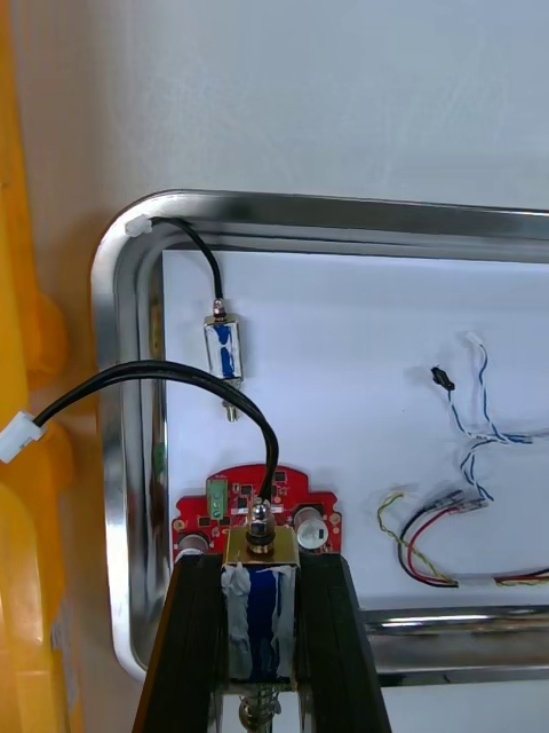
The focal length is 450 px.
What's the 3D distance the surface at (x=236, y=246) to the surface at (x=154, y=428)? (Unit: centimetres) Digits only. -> 9.7
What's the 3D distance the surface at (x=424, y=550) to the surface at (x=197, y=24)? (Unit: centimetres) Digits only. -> 29.0
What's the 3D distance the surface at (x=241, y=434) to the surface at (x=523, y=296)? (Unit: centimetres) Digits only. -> 16.0
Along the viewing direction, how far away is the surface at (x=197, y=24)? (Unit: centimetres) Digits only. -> 18.4
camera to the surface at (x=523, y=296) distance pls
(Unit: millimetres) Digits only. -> 226
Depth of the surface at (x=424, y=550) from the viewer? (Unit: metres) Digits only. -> 0.262
